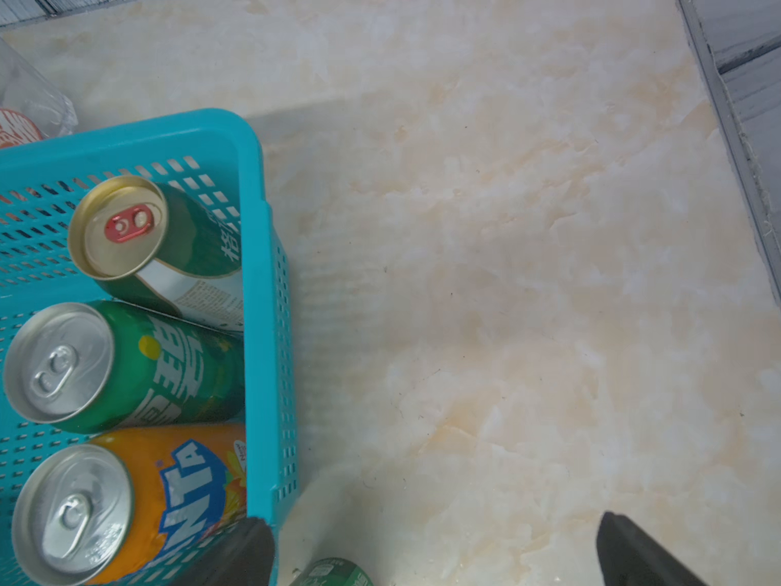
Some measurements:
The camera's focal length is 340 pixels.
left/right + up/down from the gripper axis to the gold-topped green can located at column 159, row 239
left: 140 millimetres; up: 47 millimetres

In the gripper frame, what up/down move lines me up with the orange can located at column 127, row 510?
down: 45 millimetres

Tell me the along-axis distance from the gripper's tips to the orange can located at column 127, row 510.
35 millimetres

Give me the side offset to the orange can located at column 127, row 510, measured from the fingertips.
left: 135 millimetres

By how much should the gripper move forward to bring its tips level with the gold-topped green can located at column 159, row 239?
107 millimetres

